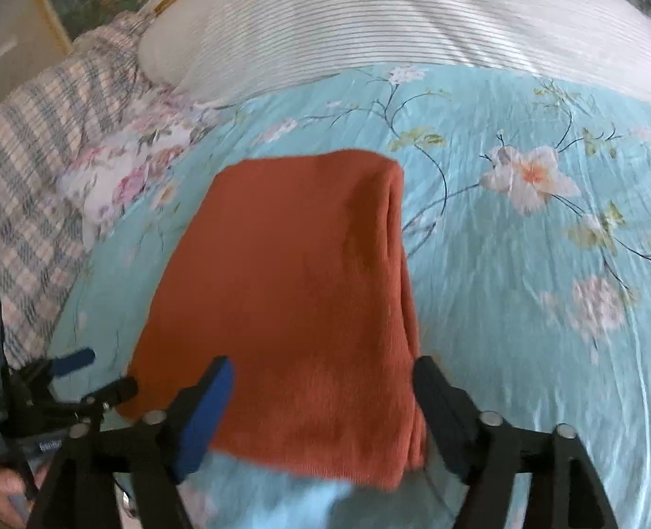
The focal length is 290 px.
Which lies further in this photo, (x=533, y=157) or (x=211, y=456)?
(x=533, y=157)

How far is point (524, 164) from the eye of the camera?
0.777ft

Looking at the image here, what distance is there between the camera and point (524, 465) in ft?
0.17

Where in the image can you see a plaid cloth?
(20,172)

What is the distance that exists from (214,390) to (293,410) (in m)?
0.07

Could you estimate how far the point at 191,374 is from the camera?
0.583 ft

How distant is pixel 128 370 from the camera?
0.20m

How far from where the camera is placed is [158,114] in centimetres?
57.7

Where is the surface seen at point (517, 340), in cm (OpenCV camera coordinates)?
(11.9, 4.4, 14.5)

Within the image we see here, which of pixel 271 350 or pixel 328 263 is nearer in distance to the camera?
pixel 271 350

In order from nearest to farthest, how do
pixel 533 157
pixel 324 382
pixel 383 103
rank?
pixel 324 382, pixel 533 157, pixel 383 103

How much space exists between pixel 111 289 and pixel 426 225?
17.54 inches

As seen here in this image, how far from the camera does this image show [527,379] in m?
0.13

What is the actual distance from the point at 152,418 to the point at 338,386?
10.1 centimetres

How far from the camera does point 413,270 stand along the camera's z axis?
0.733 ft

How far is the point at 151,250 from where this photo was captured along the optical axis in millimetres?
381

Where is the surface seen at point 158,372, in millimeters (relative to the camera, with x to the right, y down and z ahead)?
(-132, 83, 189)

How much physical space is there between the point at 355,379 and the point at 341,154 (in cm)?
22.1
